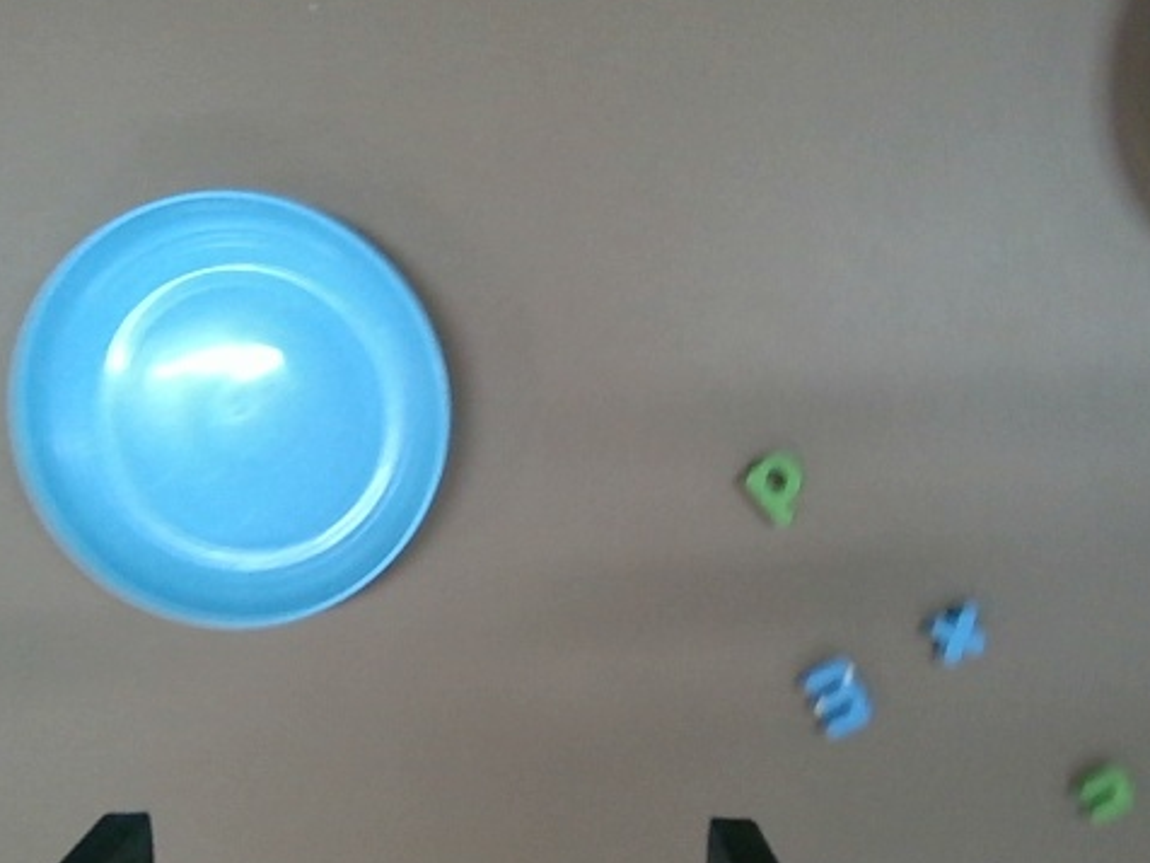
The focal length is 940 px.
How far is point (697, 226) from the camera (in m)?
0.44
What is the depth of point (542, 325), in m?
0.45
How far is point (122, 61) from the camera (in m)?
0.42
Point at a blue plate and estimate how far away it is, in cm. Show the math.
Pixel: (230, 383)
Edge pixels: (10, 408), (448, 408)
Size in pixels = 448 − 10 = 438 px
Real size ≈ 20.0 cm
Distance = focal length × real size / size in pixels = 940 × 20.0 / 438 = 42.9 cm
